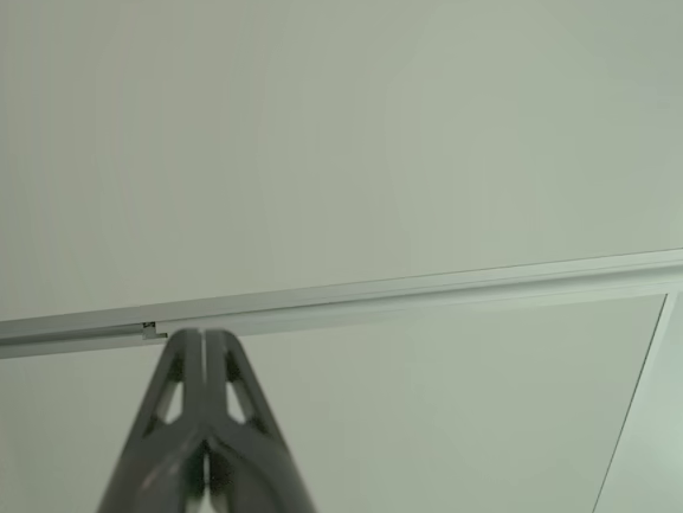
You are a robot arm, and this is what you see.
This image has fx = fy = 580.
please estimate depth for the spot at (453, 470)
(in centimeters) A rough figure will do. 104cm.
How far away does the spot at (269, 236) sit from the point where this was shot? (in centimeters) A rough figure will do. 76cm.
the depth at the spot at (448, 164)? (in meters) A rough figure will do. 0.79m.
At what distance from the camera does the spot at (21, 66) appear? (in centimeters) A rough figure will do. 59cm.
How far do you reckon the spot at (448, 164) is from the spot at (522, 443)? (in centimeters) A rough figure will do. 54cm.
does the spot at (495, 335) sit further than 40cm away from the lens Yes.
